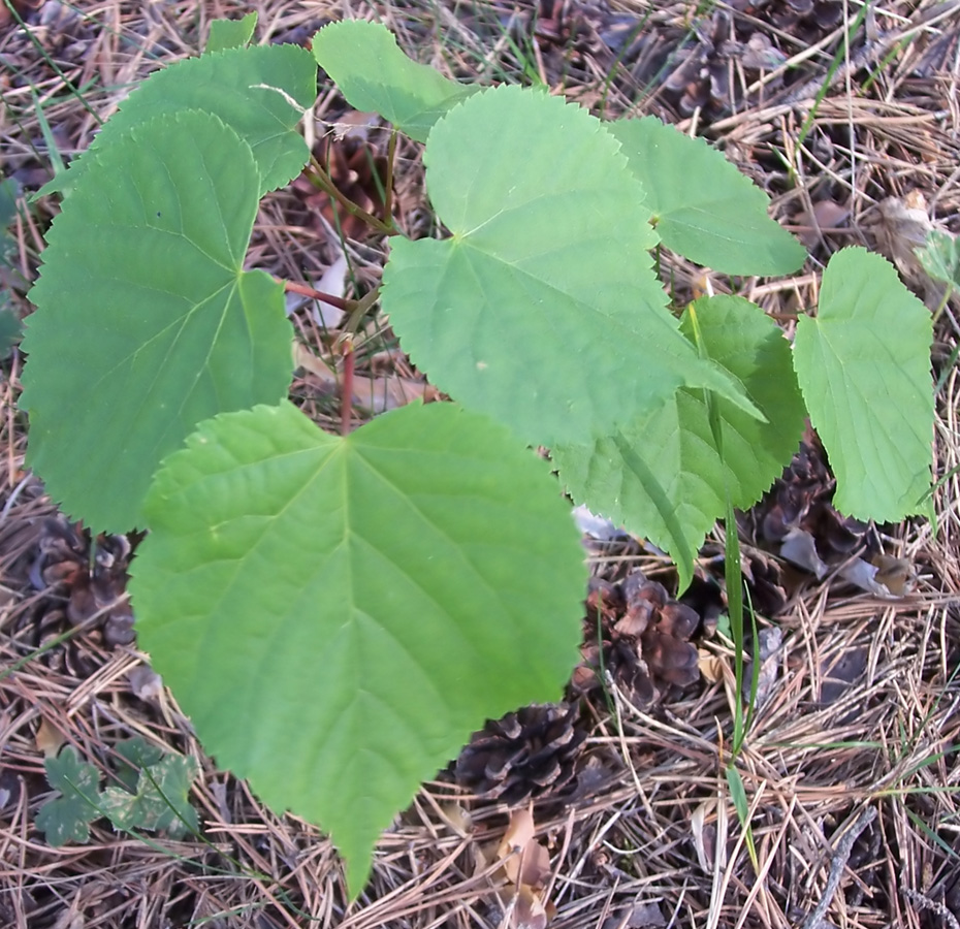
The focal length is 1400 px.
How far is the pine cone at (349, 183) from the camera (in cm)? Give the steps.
Edge pixels: (347, 136), (347, 236)
Real size ≈ 4.1 cm
Apparent size = 236 - 136 = 100 px
Distance = focal length · real size / apparent size = 1400 · 4.1 / 100 = 57.4 cm
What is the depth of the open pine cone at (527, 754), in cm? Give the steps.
Edge pixels: (456, 782), (584, 731)
Real size ≈ 4.7 cm
Apparent size = √((584 - 456)² + (782 - 731)²) = 138 px
Distance = focal length · real size / apparent size = 1400 · 4.7 / 138 = 47.7 cm
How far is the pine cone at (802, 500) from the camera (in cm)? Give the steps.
Edge pixels: (797, 452), (865, 561)
Real size ≈ 4.8 cm
Apparent size = √((865 - 797)² + (561 - 452)²) = 128 px
Distance = focal length · real size / apparent size = 1400 · 4.8 / 128 = 52.5 cm
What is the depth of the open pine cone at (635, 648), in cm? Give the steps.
Edge pixels: (639, 570), (639, 708)
Real size ≈ 4.9 cm
Apparent size = 708 - 570 = 138 px
Distance = focal length · real size / apparent size = 1400 · 4.9 / 138 = 49.7 cm
